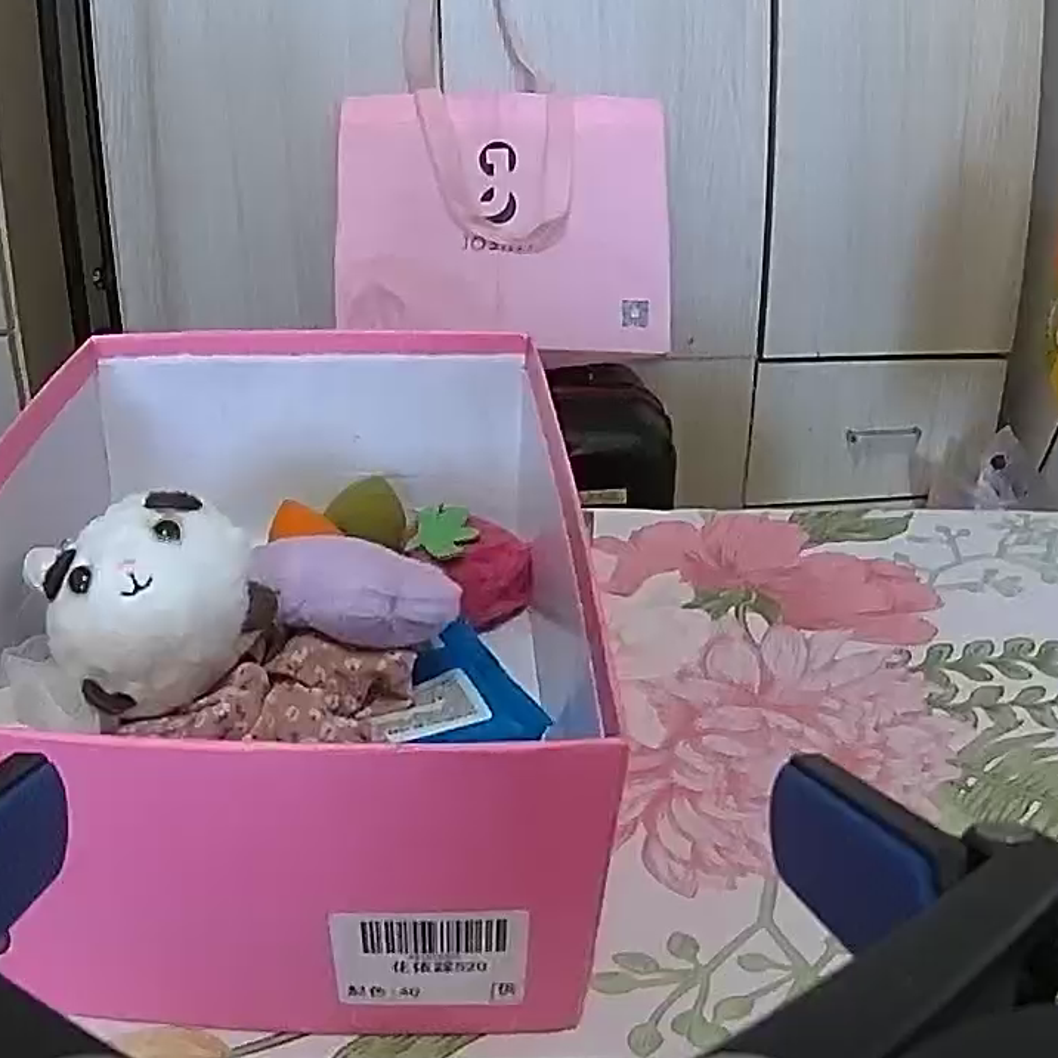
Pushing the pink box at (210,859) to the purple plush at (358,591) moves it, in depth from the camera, farther
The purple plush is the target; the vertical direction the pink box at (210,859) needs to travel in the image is up.
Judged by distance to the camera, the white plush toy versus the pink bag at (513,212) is closer.
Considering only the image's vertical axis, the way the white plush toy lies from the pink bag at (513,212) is down.
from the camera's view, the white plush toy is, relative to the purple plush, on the left.
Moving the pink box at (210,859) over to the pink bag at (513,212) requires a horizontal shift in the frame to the right.
